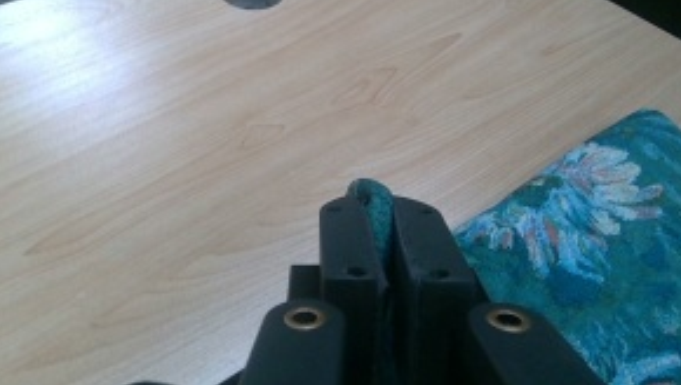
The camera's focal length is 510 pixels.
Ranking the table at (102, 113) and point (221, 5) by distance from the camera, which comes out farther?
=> Point (221, 5).
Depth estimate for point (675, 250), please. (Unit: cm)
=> 23.7 centimetres.
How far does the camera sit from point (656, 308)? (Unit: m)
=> 0.221 metres.
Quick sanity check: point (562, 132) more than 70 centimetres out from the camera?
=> No.
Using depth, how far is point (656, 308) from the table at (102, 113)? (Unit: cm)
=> 31.0 centimetres.
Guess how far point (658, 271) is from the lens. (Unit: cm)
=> 23.0 centimetres.
